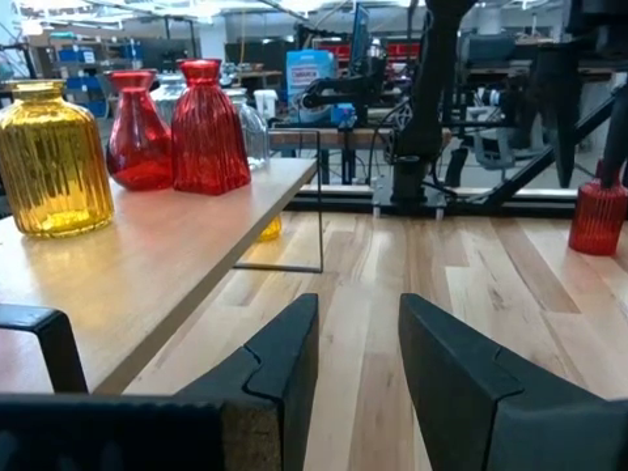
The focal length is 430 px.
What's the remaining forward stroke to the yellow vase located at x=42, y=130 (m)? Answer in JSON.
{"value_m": 0.158}
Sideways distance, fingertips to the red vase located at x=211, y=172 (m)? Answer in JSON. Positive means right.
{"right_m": -0.109}
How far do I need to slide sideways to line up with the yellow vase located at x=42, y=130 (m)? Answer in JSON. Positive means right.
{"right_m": -0.178}
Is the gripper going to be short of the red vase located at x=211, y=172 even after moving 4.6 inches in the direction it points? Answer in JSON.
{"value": true}
